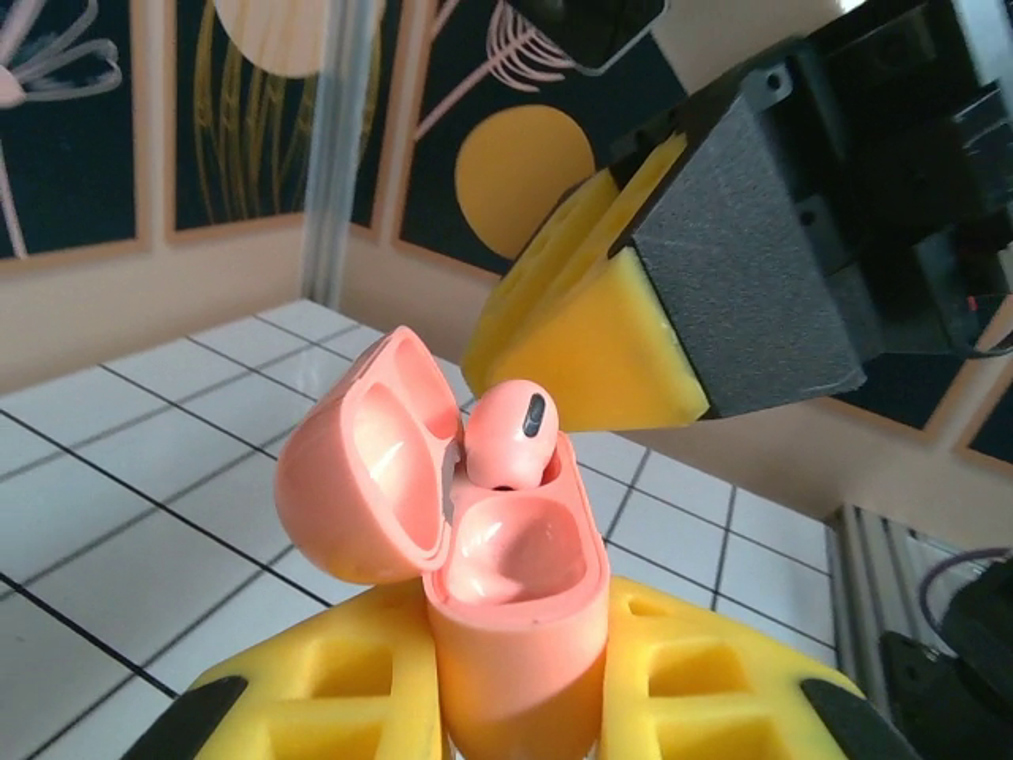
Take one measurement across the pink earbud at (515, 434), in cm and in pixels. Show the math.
Real span ≈ 1.5 cm
Endpoints: (464, 434), (556, 434)
Apparent span = 556 − 464 = 92 px
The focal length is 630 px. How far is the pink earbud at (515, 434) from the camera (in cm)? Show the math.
Depth = focal length × real span ÷ apparent span = 630 × 1.5 ÷ 92 = 10.3 cm
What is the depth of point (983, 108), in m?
0.104
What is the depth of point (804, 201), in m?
0.119
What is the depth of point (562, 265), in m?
0.143
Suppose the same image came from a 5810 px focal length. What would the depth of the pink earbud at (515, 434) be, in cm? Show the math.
Depth = focal length × real span ÷ apparent span = 5810 × 1.5 ÷ 92 = 94.7 cm
